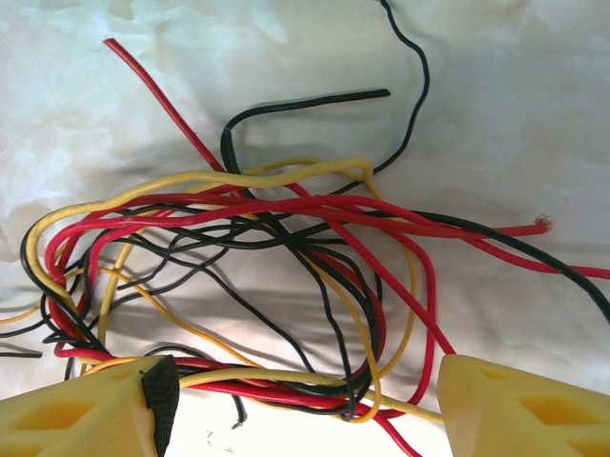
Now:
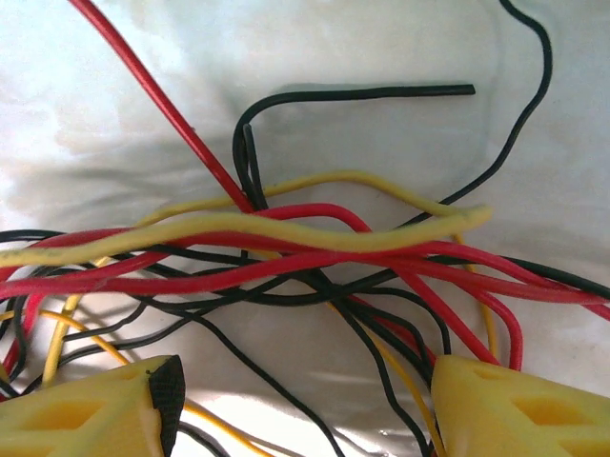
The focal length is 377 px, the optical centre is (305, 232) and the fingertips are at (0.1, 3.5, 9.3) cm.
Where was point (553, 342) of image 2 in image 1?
[462, 276]
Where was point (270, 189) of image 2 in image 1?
[247, 172]
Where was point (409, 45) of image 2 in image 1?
[341, 67]
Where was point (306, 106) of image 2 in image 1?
[273, 115]
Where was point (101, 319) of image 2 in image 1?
[140, 276]
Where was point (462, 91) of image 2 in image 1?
[379, 94]
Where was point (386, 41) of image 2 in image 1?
[325, 66]
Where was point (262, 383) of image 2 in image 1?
[249, 313]
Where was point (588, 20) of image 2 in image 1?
[465, 39]
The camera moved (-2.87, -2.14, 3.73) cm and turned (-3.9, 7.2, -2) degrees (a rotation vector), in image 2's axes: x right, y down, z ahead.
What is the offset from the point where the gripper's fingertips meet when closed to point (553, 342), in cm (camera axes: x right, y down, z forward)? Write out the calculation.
Same point in image 1: (462, 276)
Lens distortion: small
Without the rotation = (462, 276) rotated by (3.9, -7.2, 2) degrees = (407, 253)
Parallax in x = 407 - 553 = -146 px
Pixels from centre = 407 - 305 = 102 px
Depth = (focal length * move right - pixels from centre * move ahead) / parallax = (377 * (-2.87) - 102 * 3.73) / (-146) = (-1081.99 - 380.46) / (-146) = -1462.45 / (-146) = 10.0 cm
Right of the camera = (x - centre x) * depth / focal length = (553 - 305) * 10.0 / 377 = 6.6 cm
Down from the camera = (y - centre y) * depth / focal length = (342 - 232) * 10.0 / 377 = 2.9 cm
Offset = (right, down, depth) - fingertips = (6.6, 2.9, 10.0) - (0.1, 3.5, 9.3) = (6.5, -0.6, 0.7) cm
Is that point where the fingertips would close? no
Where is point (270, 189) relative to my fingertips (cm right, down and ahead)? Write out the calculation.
Same point in image 1: (247, 172)
Lens distortion: small
Without the rotation = (247, 172) rotated by (3.9, -7.2, 2) degrees = (199, 140)
Parallax in x = 199 - 270 = -71 px
Pixels from centre = 199 - 305 = -106 px
Depth = (focal length * move right - pixels from centre * move ahead) / parallax = (377 * (-2.87) - (-106) * 3.73) / (-71) = (-1081.99 - (-395.38)) / (-71) = -686.61 / (-71) = 9.7 cm
Right of the camera = (x - centre x) * depth / focal length = (270 - 305) * 9.7 / 377 = -0.9 cm
Down from the camera = (y - centre y) * depth / focal length = (189 - 232) * 9.7 / 377 = -1.1 cm
Offset = (right, down, depth) - fingertips = (-0.9, -1.1, 9.7) - (0.1, 3.5, 9.3) = (-1.0, -4.6, 0.4) cm
Is that point where the fingertips would close? no
